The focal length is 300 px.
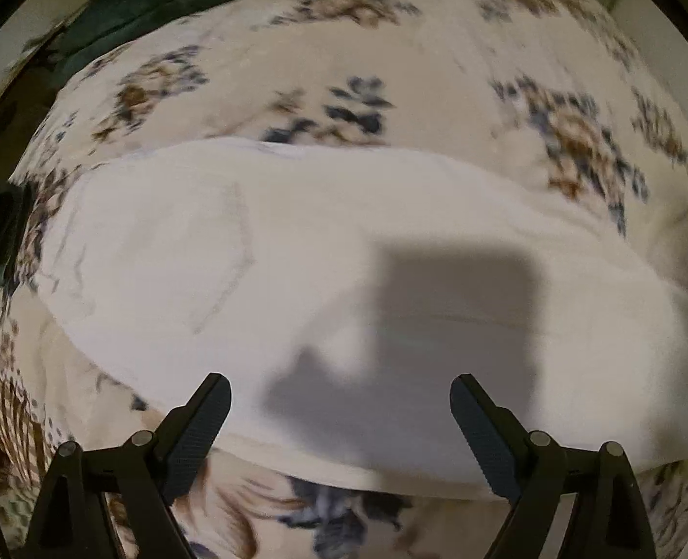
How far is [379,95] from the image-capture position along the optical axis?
0.787ft

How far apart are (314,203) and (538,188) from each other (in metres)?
0.182

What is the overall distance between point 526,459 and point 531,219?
19.8 centimetres

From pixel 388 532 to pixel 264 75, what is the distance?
43.6 cm

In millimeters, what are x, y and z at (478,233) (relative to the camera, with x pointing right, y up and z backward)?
(98, 34, -201)

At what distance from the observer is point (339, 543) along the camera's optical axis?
0.153m

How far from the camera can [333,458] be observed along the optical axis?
0.168 meters

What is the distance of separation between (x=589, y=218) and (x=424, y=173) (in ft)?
0.503

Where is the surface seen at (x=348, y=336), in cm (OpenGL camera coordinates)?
(0.3, -3.7, -19.2)

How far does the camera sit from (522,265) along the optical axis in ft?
0.631

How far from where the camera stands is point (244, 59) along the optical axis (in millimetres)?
286

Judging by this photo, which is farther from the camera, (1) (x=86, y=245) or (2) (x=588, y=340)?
(1) (x=86, y=245)

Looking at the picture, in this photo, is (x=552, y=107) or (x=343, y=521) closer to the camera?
(x=343, y=521)

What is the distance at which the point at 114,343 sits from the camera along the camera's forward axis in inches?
8.02

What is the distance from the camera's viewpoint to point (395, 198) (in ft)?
0.701

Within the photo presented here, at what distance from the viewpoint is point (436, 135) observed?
22.3 cm

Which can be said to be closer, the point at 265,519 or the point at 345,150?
the point at 265,519

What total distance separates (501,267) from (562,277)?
0.058 meters

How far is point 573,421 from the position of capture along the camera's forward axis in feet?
0.522

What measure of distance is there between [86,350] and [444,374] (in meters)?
0.316

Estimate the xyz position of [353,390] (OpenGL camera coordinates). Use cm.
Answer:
(0.7, -7.0, -18.1)
